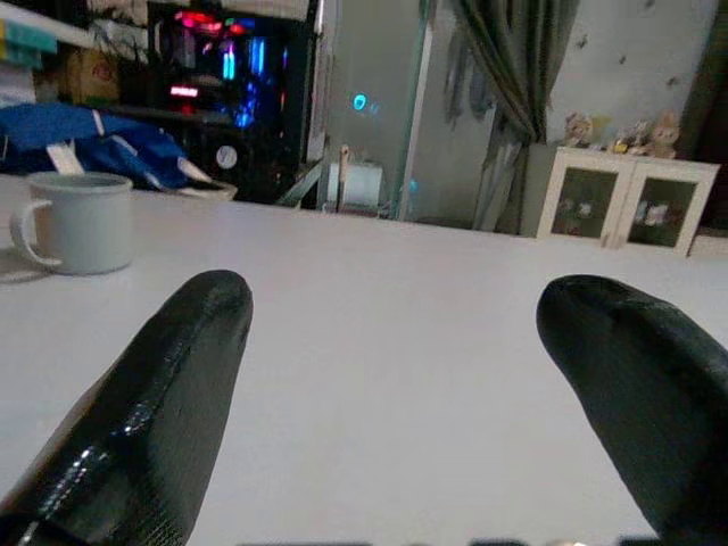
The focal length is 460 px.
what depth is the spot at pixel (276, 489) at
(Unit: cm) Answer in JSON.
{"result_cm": 19.8}
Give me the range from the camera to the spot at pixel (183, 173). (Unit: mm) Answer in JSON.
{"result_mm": 931}
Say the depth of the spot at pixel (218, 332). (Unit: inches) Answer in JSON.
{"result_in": 3.2}
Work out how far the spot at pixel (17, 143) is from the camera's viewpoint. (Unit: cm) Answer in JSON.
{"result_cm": 81.4}
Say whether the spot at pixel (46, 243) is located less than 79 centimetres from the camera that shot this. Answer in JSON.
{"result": true}
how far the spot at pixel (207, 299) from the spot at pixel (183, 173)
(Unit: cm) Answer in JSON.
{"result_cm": 93.6}
